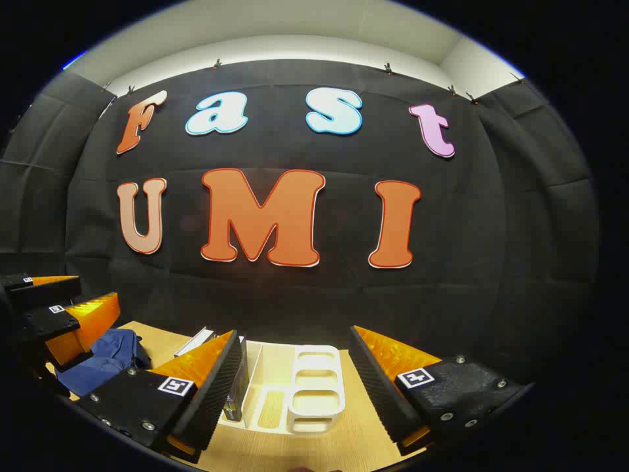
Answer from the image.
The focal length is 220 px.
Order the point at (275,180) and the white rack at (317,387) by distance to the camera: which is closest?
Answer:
The white rack at (317,387)
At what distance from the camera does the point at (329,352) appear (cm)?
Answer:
40.8 centimeters
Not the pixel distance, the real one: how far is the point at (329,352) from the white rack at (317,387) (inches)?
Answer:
4.4 inches
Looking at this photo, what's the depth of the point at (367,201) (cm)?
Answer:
57.0 centimeters
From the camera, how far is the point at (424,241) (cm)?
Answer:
60.1 centimeters
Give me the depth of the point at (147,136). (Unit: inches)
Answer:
20.0 inches
